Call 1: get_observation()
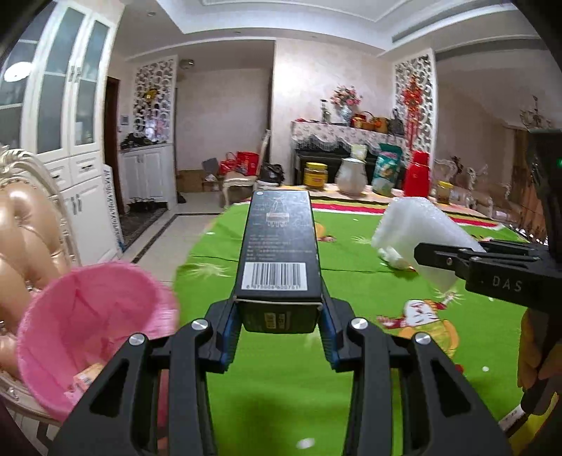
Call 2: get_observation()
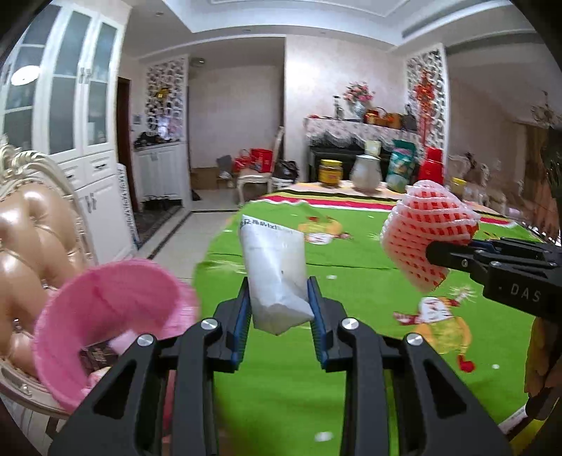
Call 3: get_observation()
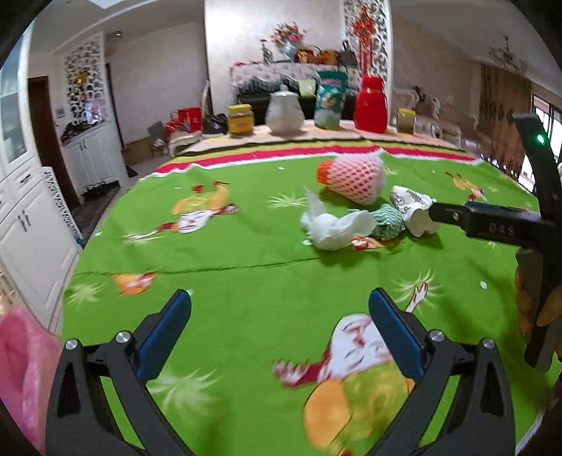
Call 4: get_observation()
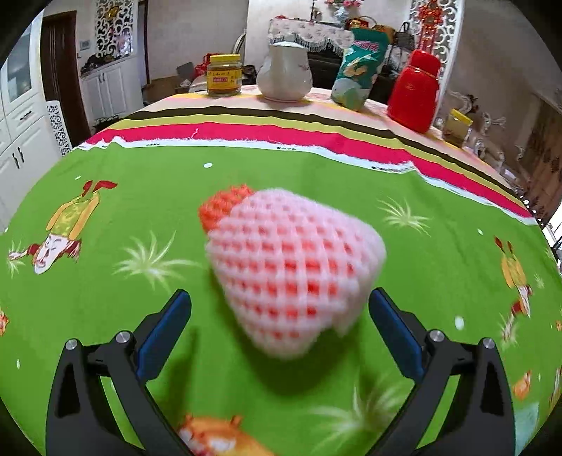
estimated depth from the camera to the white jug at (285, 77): 0.361 meters
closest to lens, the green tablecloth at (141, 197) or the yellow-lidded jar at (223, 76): The green tablecloth
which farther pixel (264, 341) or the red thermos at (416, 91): The red thermos at (416, 91)
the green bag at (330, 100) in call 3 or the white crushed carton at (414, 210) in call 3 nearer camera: The white crushed carton
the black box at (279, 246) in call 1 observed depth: 0.106 meters
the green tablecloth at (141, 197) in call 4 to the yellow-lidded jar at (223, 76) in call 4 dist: 0.390 meters
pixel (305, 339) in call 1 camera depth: 0.211 meters
